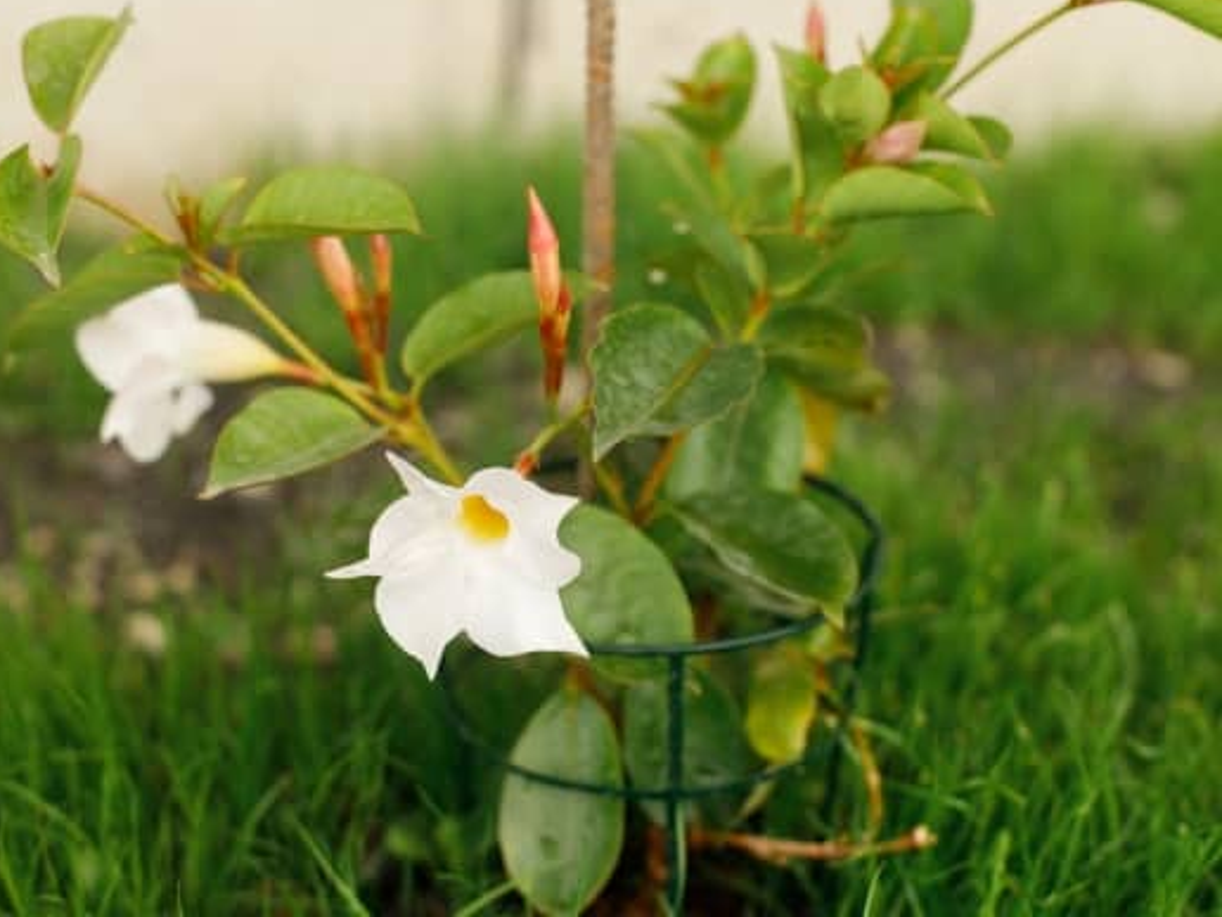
nearer to lens (the pink flower bud at (543, 254) / the plant stem at (811, 847)): the pink flower bud
distance camera to the white flower at (472, 567): 80 cm
lens-to-green leaf at (325, 207) distance: 81 cm
